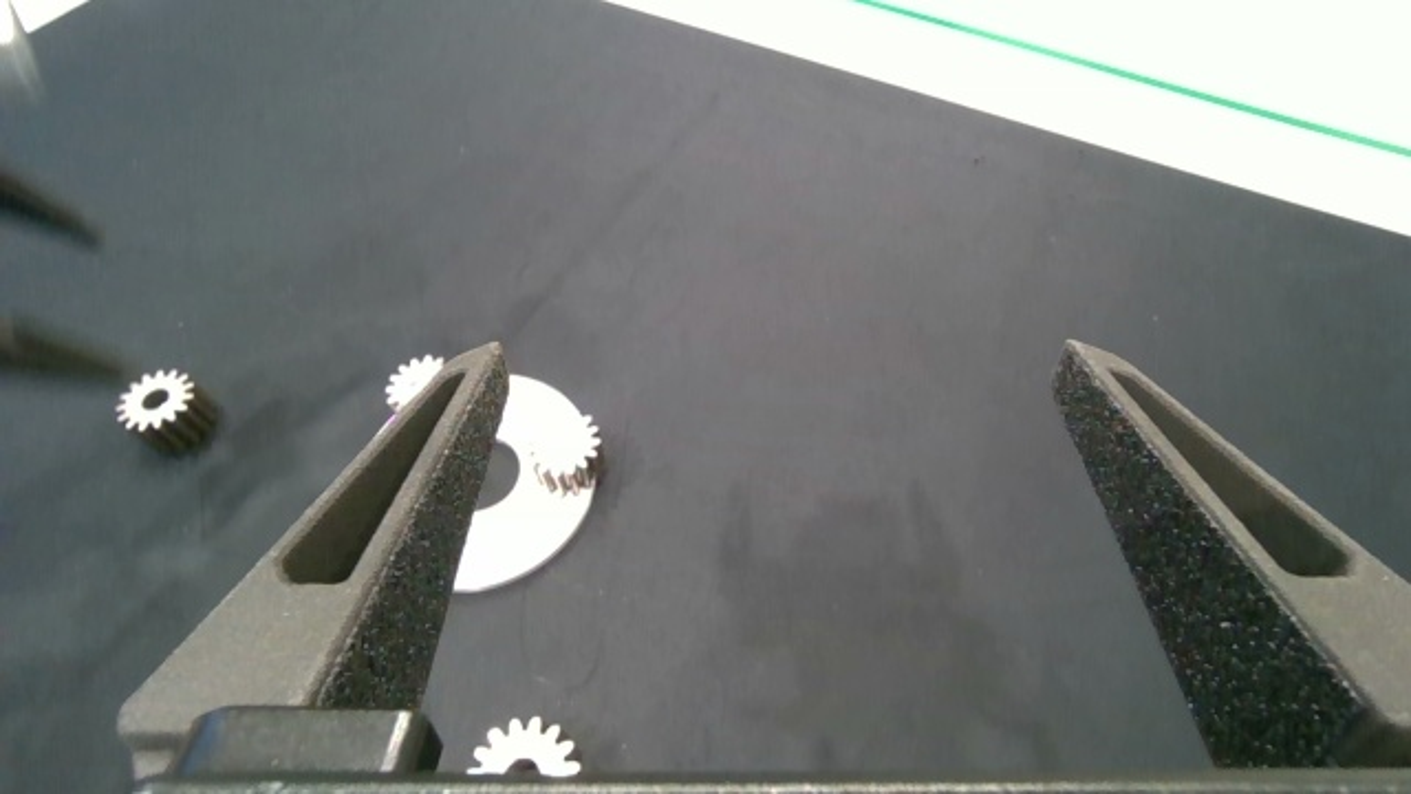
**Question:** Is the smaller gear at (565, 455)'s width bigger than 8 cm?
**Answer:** no

